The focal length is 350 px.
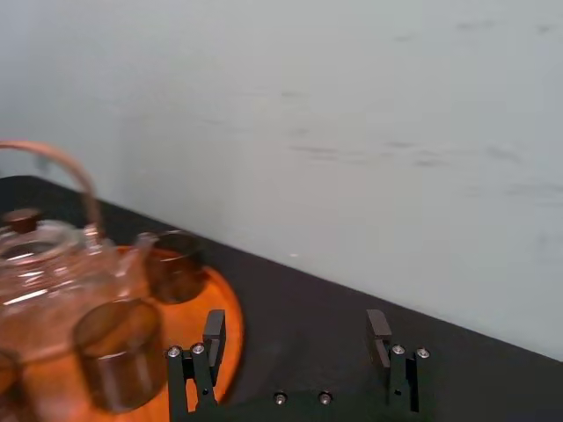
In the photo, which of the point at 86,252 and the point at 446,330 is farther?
the point at 446,330

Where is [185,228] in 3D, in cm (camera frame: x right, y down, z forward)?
(-17.0, 2.1, 59.8)

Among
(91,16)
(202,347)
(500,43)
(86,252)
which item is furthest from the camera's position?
(91,16)

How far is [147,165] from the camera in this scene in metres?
0.598

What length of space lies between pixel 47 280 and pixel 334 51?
351mm

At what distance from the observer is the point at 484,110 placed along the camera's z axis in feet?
1.010

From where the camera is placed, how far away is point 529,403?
29.1 centimetres

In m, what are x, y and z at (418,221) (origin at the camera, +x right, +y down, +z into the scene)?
(0.147, 0.005, 0.376)

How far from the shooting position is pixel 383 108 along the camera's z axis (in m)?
0.354

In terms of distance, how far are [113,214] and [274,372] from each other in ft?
1.560

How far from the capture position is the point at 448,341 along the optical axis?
1.172 ft

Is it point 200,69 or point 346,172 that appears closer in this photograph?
point 346,172

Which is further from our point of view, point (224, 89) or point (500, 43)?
point (224, 89)

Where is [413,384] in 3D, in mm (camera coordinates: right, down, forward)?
(54, 70, 142)

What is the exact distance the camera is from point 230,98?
1.490 ft

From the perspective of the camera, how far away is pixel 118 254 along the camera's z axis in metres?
0.365

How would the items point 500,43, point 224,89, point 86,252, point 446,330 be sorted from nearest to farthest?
point 500,43 < point 86,252 < point 446,330 < point 224,89

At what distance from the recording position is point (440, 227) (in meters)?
0.365

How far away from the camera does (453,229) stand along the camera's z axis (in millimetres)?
359

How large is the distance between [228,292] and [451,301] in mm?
252

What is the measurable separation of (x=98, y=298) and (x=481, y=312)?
0.393 meters

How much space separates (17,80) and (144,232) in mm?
494

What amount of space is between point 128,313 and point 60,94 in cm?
57.4
